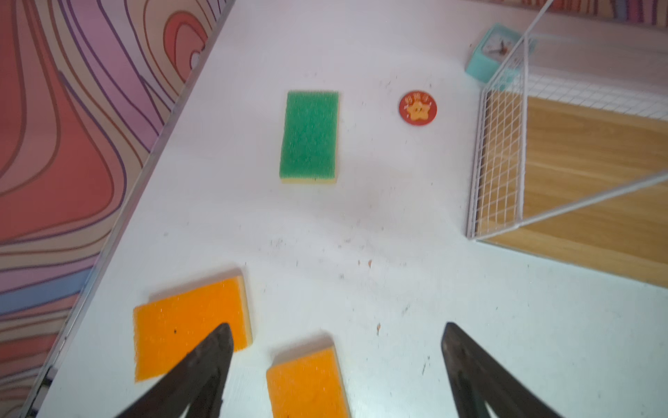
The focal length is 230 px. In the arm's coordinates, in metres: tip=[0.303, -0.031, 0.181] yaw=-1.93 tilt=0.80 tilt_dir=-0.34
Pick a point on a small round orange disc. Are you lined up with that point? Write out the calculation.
Small round orange disc: at (418, 107)
Going straight down, the gripper lands at: (336, 309)
Offset right in the picture ≈ 0.111 m
Offset up in the picture ≈ 0.233 m
Picture right, in the arm's axes = (cos(yaw), sin(yaw)) = (cos(-1.93), sin(-1.93)) = (-0.352, -0.936)
Picture up, in the arm's axes = (-sin(yaw), cos(yaw)) = (0.936, -0.352)
Move = offset right × picture right + offset up × picture up = 0.111 × (-0.352, -0.936) + 0.233 × (0.936, -0.352) = (0.179, -0.186) m
Goal = tip + move = (0.303, -0.031) + (0.179, -0.186) = (0.482, -0.217) m
Distance to move = √(0.179² + (-0.186)²) = 0.258 m
Lined up (within 0.02 m)? 0.258 ≥ 0.02, so no
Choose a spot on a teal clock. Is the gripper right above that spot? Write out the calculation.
Teal clock: at (495, 54)
Going straight down, the gripper lands at: (336, 309)
Offset right in the picture ≈ 0.208 m
Offset up in the picture ≈ 0.283 m
Picture right, in the arm's axes = (cos(yaw), sin(yaw)) = (cos(-1.93), sin(-1.93)) = (-0.352, -0.936)
Picture up, in the arm's axes = (-sin(yaw), cos(yaw)) = (0.936, -0.352)
Move = offset right × picture right + offset up × picture up = 0.208 × (-0.352, -0.936) + 0.283 × (0.936, -0.352) = (0.192, -0.294) m
Goal = tip + move = (0.303, -0.031) + (0.192, -0.294) = (0.495, -0.325) m
Distance to move = √(0.192² + (-0.294)²) = 0.351 m
Lined up (within 0.02 m)? 0.351 ≥ 0.02, so no
